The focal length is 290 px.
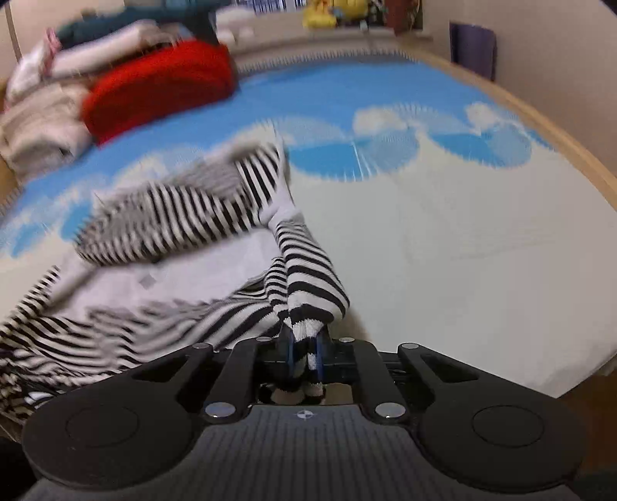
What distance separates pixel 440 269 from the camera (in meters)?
0.31

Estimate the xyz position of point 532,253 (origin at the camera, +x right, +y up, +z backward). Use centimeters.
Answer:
(30.0, 0.7, -29.8)

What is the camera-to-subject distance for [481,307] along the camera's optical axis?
10.48 inches

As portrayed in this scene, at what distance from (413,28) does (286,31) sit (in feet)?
2.11

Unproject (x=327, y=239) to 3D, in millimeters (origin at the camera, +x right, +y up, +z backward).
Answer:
(26, 24, -364)

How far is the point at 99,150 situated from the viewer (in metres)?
0.83

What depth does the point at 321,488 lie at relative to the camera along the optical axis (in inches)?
1.42

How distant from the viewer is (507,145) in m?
0.47

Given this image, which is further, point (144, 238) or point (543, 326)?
point (144, 238)

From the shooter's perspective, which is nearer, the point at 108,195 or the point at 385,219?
the point at 385,219

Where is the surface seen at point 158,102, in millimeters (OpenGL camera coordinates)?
(-506, 533, -784)

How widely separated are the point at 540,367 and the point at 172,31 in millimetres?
1347

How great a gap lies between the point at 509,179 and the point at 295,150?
0.41m

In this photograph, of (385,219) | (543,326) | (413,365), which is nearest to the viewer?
(413,365)

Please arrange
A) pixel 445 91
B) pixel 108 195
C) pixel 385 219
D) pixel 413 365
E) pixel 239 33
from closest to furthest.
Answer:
pixel 413 365 → pixel 385 219 → pixel 108 195 → pixel 445 91 → pixel 239 33

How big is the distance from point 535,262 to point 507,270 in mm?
54

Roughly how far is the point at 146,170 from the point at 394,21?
4.359ft

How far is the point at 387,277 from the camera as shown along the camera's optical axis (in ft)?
1.02

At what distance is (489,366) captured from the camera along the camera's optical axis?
0.22m

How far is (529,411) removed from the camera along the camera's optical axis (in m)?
0.04

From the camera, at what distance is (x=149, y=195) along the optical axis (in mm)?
410

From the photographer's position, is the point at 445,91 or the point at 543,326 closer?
the point at 543,326

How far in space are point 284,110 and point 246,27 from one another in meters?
0.86
